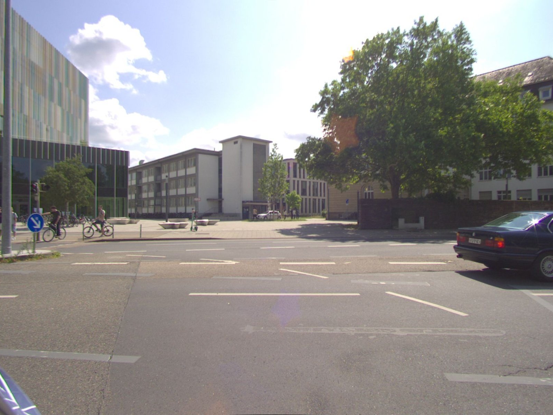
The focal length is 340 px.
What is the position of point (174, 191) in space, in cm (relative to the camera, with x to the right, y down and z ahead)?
(-1860, -280, 6279)

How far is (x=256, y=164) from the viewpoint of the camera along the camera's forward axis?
56967 mm

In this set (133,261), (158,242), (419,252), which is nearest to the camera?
(133,261)

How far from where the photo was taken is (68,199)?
2835cm

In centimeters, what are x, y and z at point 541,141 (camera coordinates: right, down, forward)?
(1757, -422, 2299)

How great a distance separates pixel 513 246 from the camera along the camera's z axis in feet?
22.2

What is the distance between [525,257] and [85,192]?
30498mm

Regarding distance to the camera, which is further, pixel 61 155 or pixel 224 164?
pixel 224 164

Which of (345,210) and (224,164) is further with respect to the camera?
(224,164)

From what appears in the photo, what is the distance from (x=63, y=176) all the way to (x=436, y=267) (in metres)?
30.7

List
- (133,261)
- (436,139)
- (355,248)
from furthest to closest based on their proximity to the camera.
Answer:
1. (436,139)
2. (355,248)
3. (133,261)

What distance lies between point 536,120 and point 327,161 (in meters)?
16.8

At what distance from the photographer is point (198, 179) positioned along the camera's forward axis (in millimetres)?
57108

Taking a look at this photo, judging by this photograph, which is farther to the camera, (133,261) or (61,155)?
(61,155)

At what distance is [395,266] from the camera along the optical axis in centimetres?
865

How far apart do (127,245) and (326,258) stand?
36.2 ft

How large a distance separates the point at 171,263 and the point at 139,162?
7542 centimetres

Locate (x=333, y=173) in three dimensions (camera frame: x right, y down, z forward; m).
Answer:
(5.21, -3.00, 31.68)

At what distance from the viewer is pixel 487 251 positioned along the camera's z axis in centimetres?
685

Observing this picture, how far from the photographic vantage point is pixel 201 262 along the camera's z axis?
9.73 meters

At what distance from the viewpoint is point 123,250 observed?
45.7 feet

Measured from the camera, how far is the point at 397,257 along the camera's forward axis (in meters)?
10.4

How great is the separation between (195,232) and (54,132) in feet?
153
